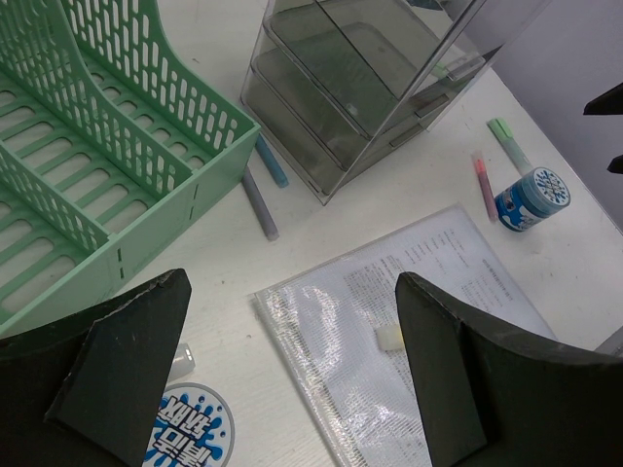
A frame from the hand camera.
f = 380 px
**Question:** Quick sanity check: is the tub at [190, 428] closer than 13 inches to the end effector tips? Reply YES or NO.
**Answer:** YES.

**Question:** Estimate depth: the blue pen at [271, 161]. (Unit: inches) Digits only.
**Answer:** 16.9

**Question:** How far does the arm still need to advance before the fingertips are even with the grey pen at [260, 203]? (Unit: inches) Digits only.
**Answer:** 7.9

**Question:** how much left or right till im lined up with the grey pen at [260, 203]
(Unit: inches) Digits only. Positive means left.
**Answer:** 1.7

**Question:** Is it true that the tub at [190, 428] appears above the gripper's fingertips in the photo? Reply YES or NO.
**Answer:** NO.

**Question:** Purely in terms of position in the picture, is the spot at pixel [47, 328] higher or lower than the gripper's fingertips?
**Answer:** Lower.

